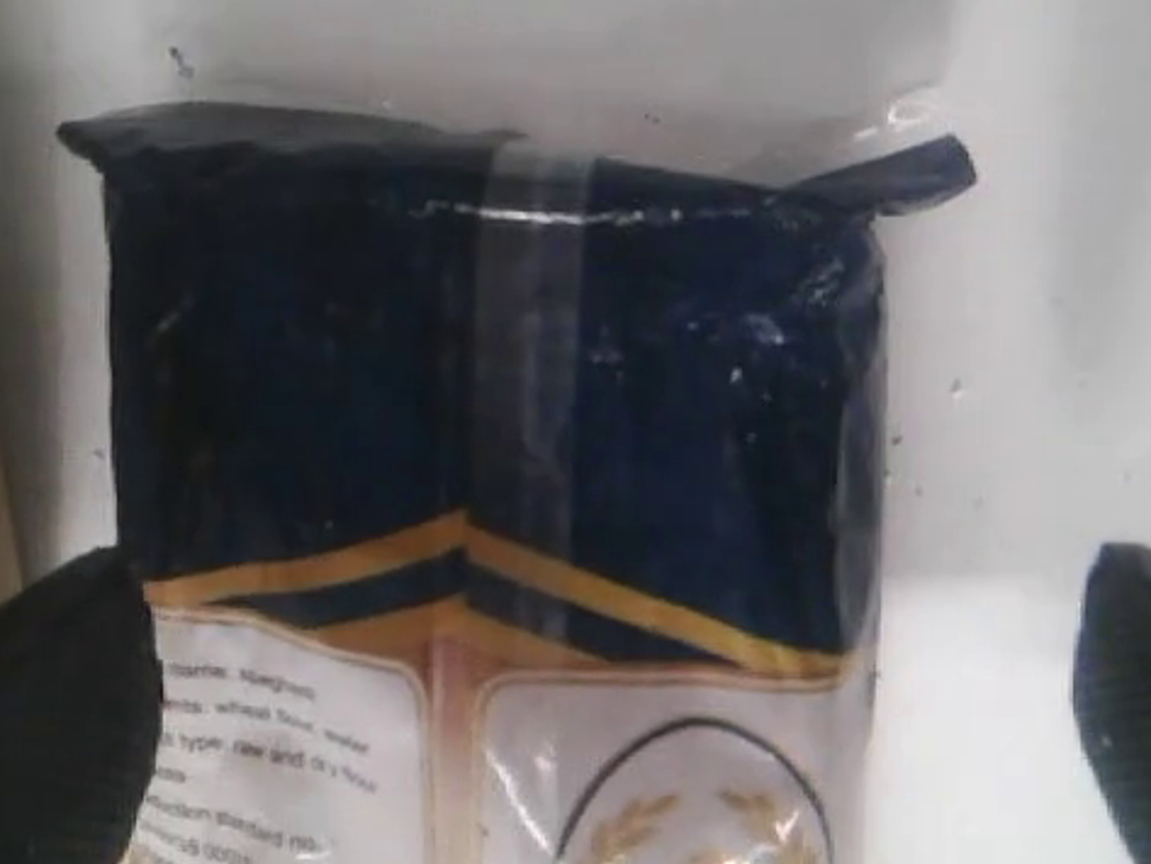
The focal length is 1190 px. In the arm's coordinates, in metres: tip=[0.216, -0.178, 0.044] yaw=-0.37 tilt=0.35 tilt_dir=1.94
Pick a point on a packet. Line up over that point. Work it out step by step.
Packet: pixel (497, 395)
Going straight down, the gripper lands at: (618, 633)
Offset right in the picture ~ -0.010 m
Offset up in the picture ~ 0.025 m
Picture right, in the arm's axes = (cos(yaw), sin(yaw)) = (cos(-0.37), sin(-0.37)) = (0.932, -0.362)
Picture up, in the arm's axes = (-sin(yaw), cos(yaw)) = (0.362, 0.932)
Move = offset right * picture right + offset up * picture up = -0.010 * (0.932, -0.362) + 0.025 * (0.362, 0.932) = (0.000, 0.027) m
New position = tip + move = (0.216, -0.178) + (0.000, 0.027) = (0.216, -0.151) m
Distance to move = sqrt(0.000**2 + 0.027**2) = 0.027 m
Lined up before the move (within 0.02 m)? 0.027 >= 0.02, so no
